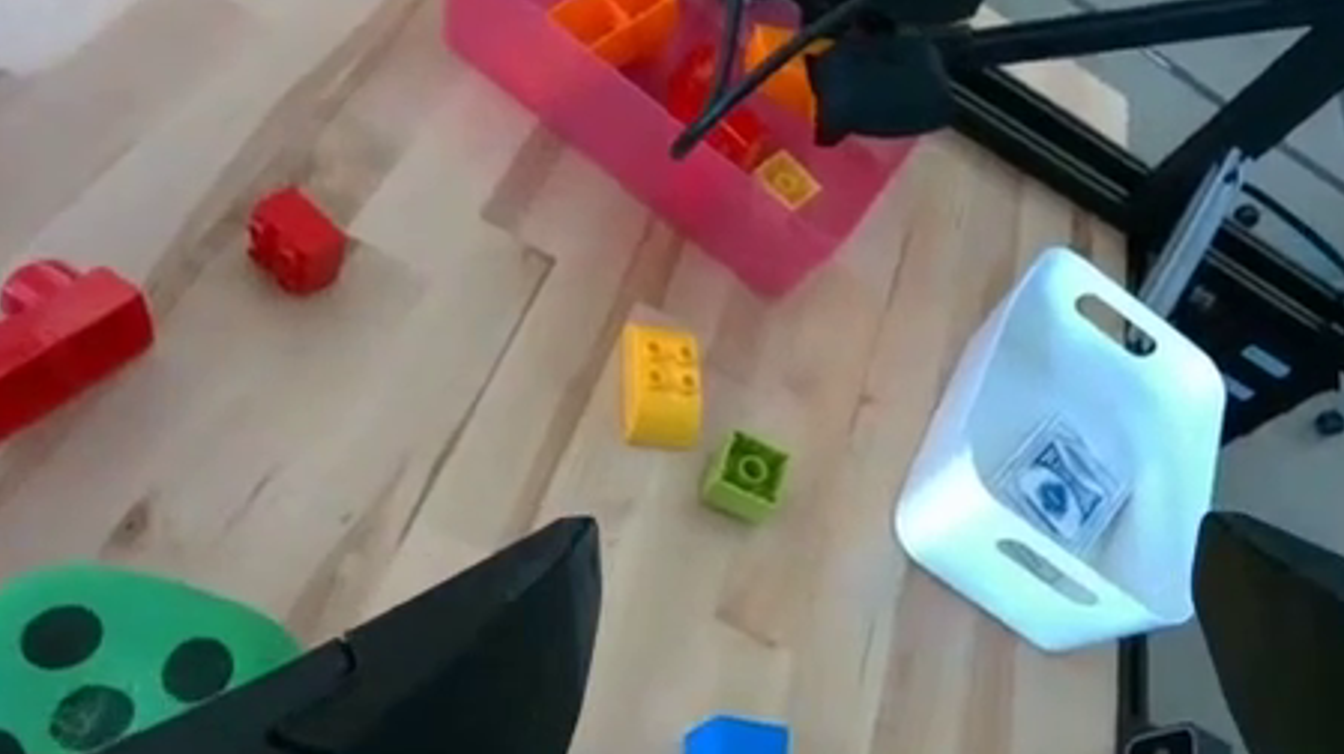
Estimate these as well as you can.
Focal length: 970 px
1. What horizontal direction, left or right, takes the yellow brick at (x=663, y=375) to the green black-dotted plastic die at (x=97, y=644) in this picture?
left
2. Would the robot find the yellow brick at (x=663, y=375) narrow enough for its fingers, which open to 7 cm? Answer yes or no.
yes
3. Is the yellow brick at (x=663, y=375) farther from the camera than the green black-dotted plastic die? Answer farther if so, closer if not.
farther
